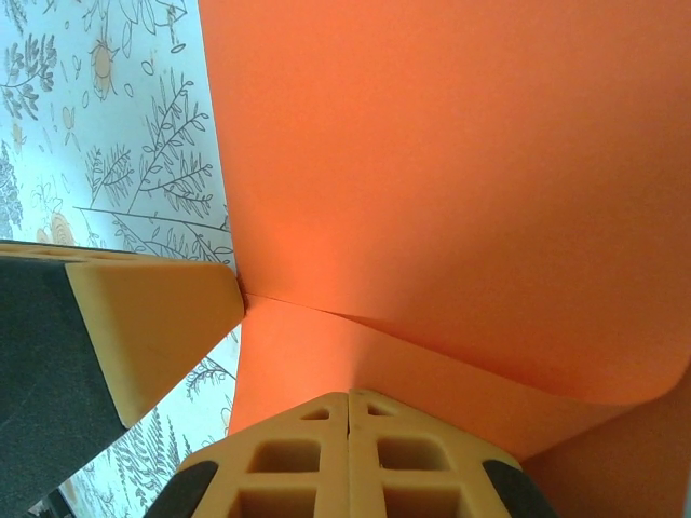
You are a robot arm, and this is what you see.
[request] please estimate depth for pixel x=137, y=29
(Unit: millimetres) Reply in plain English.
[reply] I'd say 124 mm.
[request] Judging from the image, how far is pixel x=465, y=369 from the sheet @ x=454, y=162? (Unit: millimetres) Reply in plain English.
[reply] It's about 34 mm.
[request] Work out whether pixel x=669, y=255 or pixel x=465, y=369 is the more distant one. Reply in plain English.
[reply] Pixel x=465, y=369 is the more distant one.
